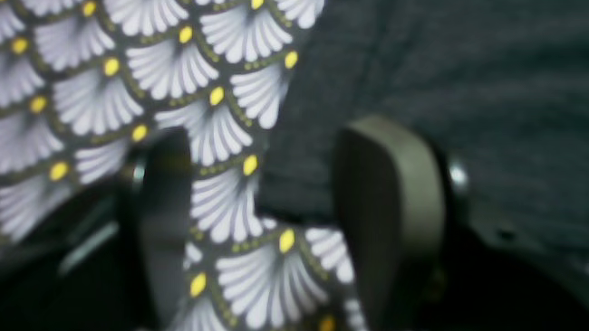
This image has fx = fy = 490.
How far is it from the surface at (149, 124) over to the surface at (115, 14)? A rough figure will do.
48mm

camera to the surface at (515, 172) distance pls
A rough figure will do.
146mm

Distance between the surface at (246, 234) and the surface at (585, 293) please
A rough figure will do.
98mm

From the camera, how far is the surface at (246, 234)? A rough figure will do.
146mm

